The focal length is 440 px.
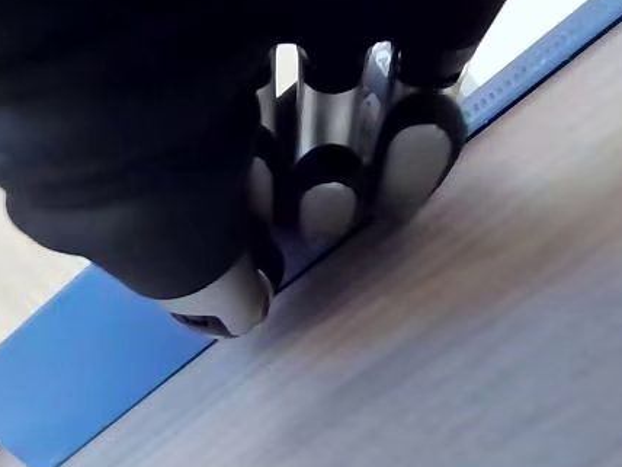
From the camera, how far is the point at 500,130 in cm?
14.9

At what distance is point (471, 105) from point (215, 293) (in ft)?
0.374

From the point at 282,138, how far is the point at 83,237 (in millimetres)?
61

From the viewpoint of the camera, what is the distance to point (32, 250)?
1.089 ft

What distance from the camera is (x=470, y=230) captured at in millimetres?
101

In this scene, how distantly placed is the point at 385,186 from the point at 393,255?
0.018 metres

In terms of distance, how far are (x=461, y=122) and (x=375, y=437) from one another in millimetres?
77

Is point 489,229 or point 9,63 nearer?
point 9,63

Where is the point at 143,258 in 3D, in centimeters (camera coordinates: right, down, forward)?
(-3.0, 0.4, 7.4)

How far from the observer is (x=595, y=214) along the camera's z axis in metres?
0.075

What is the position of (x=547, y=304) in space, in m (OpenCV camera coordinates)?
(0.032, 0.010, 0.064)

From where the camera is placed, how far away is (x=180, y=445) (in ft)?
0.330

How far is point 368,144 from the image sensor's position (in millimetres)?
114

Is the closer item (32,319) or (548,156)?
(548,156)

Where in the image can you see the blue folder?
[83, 373]

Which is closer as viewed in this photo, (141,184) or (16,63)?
(16,63)

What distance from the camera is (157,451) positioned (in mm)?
106

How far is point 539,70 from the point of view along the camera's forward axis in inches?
6.28
